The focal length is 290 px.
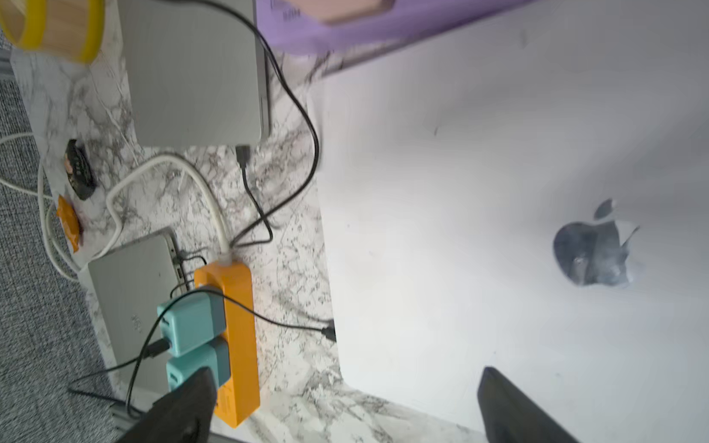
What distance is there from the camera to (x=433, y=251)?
6.86 inches

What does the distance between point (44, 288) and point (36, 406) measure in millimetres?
207

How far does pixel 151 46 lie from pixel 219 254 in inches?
8.29

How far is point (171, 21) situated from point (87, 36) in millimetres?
169

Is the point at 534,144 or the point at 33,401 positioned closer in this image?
the point at 534,144

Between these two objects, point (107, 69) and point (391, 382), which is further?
point (107, 69)

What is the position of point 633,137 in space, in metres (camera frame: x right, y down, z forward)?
(0.117, -0.033, 0.123)

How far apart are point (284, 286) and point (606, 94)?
0.813 ft

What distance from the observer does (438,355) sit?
7.10 inches

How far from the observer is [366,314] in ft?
0.674

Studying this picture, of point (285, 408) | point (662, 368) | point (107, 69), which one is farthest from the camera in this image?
point (107, 69)

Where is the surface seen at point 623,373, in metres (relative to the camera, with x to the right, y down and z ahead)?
(0.124, 0.066, 0.135)

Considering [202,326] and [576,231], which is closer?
[576,231]

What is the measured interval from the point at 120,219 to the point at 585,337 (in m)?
0.526

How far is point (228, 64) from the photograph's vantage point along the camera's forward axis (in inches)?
9.67

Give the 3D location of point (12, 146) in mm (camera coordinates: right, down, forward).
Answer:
(-700, -143, 573)

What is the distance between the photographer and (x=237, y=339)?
11.04 inches

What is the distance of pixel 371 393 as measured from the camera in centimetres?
21.2

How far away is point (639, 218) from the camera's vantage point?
4.96 inches

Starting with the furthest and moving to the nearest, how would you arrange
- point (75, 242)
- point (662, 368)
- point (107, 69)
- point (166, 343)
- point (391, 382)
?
point (75, 242) > point (107, 69) > point (166, 343) > point (391, 382) > point (662, 368)

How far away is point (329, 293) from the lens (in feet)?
0.786

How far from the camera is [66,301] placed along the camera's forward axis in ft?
1.948

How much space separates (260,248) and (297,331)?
8.1 centimetres
